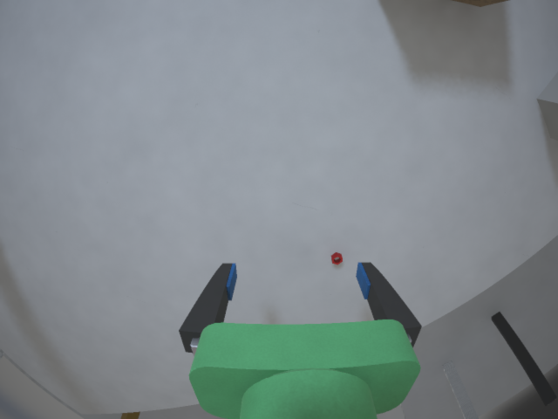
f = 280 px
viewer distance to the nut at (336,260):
252 mm
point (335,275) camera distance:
262 mm
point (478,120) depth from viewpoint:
196 mm
